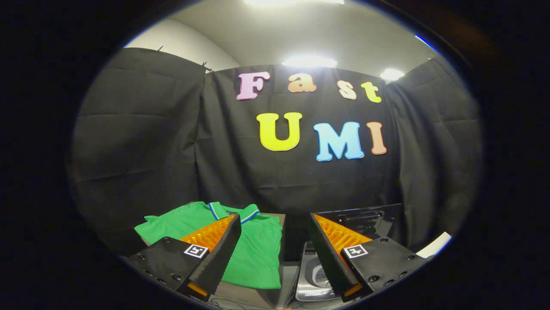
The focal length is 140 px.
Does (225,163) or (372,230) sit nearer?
(372,230)

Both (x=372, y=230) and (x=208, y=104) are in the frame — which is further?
(x=208, y=104)

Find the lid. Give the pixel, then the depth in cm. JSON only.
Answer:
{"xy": [365, 219], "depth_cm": 35.9}

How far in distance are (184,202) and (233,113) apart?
801 mm

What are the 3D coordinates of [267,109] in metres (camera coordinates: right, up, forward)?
(-0.089, 0.450, 1.000)

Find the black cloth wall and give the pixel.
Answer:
(142, 142)

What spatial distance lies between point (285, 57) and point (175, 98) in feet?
8.186

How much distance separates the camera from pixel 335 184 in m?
0.939

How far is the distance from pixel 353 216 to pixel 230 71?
144.2 cm

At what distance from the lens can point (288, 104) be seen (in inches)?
39.55

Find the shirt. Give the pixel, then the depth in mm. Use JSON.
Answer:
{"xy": [253, 254], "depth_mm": 205}

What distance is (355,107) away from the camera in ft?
3.151

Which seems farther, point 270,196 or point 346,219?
point 270,196

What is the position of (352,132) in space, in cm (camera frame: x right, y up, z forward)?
(55.2, 24.6, 93.9)

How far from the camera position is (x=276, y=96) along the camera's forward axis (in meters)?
1.006

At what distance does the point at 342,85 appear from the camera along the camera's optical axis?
983 millimetres

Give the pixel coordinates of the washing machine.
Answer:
(316, 277)

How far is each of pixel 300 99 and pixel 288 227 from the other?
3.749ft

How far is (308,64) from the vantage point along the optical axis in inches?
41.52

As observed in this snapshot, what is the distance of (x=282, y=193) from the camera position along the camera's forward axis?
0.962 meters

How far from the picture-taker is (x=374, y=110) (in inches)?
37.66

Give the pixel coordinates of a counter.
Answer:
(240, 295)
